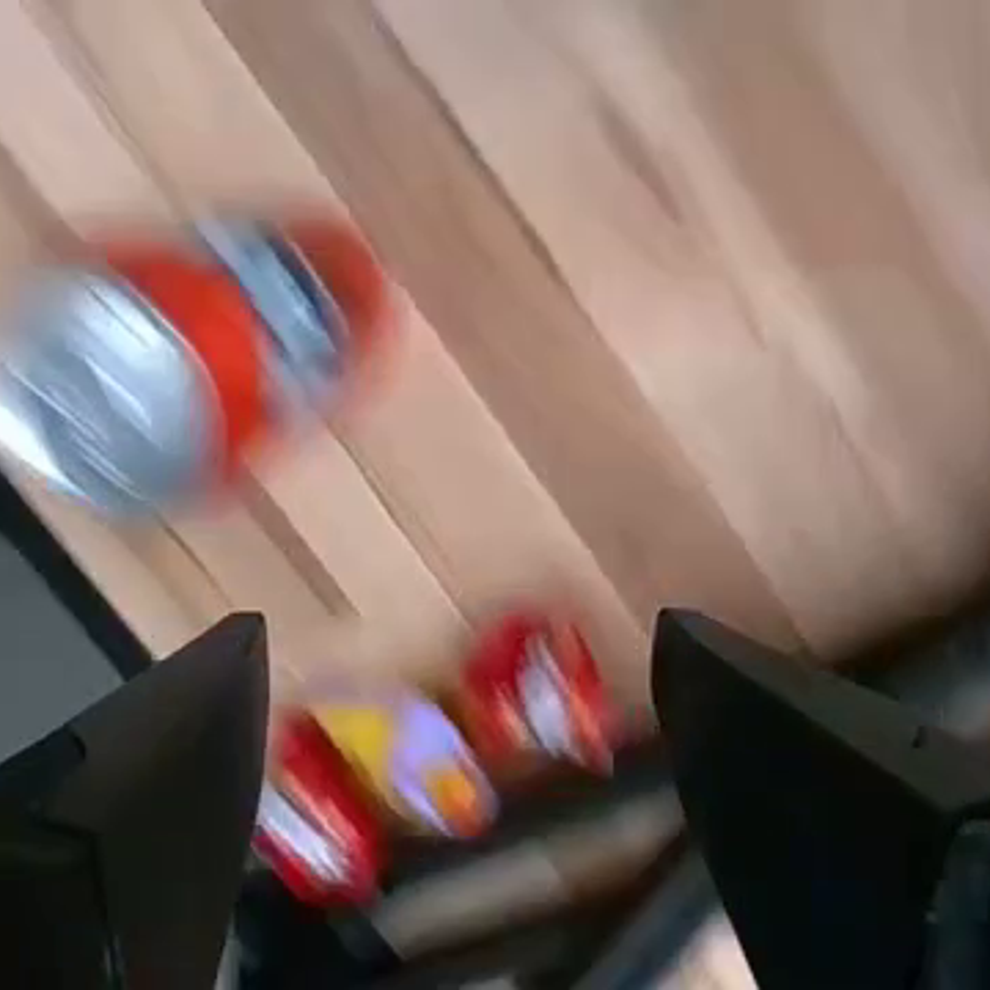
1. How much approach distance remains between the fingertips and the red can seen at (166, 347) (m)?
0.084 m
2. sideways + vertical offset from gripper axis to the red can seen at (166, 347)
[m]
0.056 m left, then 0.020 m up
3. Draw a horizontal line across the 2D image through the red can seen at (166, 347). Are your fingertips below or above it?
below
